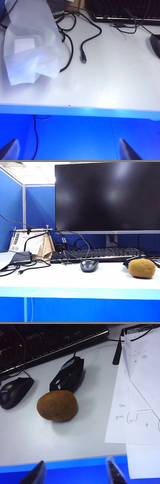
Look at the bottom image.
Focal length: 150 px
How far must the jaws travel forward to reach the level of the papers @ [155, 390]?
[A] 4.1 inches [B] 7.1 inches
B
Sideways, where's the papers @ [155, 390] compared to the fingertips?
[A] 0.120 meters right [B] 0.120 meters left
A
